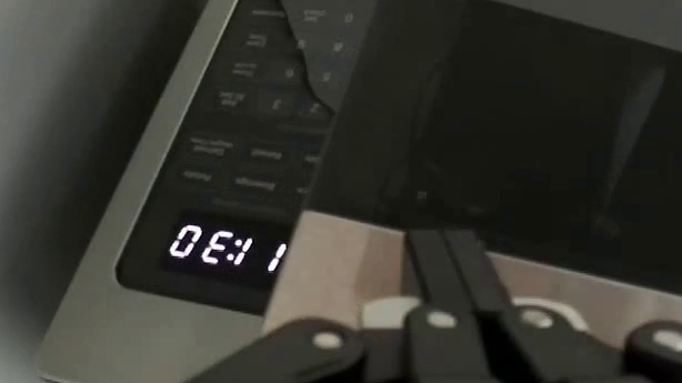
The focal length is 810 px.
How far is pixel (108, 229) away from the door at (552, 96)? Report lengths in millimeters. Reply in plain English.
They're about 179 mm apart.
